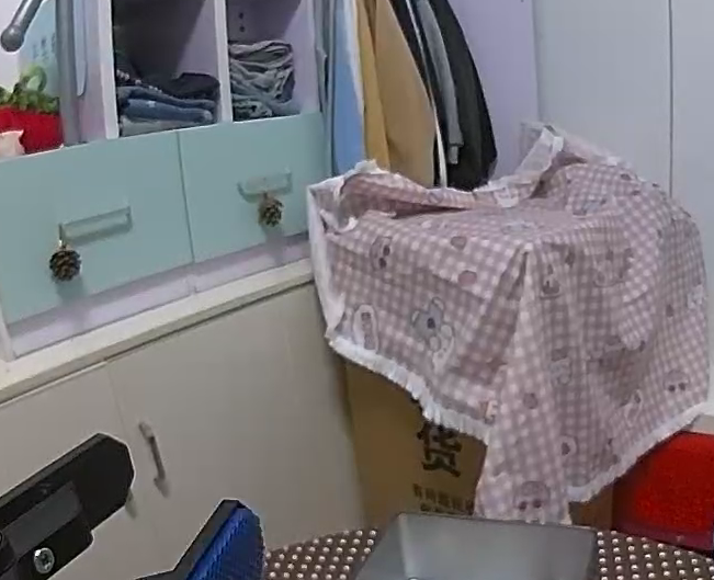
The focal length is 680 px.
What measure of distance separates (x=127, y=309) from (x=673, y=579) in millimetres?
936

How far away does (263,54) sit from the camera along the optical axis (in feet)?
4.408

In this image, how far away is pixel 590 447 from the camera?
112.2 centimetres

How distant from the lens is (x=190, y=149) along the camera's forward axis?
1163 millimetres

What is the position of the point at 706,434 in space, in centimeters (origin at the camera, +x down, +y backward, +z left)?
(30.8, -128.8, -74.1)

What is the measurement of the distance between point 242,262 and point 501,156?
2.576 ft

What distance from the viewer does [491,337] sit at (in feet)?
3.382

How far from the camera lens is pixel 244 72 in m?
1.310

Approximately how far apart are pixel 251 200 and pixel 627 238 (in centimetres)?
73.1

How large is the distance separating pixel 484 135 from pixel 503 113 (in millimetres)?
91

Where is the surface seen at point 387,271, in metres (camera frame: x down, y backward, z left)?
(-0.032, -1.184, -0.053)

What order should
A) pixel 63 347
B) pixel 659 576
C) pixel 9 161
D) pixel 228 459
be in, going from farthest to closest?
pixel 228 459 → pixel 63 347 → pixel 9 161 → pixel 659 576

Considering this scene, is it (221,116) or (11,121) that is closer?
(11,121)

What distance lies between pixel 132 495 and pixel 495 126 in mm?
1243

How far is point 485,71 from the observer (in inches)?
66.13

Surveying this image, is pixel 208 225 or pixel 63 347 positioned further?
pixel 208 225

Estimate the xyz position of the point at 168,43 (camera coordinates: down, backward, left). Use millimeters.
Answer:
(-494, -1275, 394)

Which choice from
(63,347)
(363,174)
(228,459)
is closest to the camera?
(63,347)

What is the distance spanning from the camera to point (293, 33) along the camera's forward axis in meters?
1.389

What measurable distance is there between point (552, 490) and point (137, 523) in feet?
2.192

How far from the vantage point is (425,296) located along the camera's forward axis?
3.718ft

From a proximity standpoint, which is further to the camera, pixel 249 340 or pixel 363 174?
pixel 363 174

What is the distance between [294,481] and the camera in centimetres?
127.8
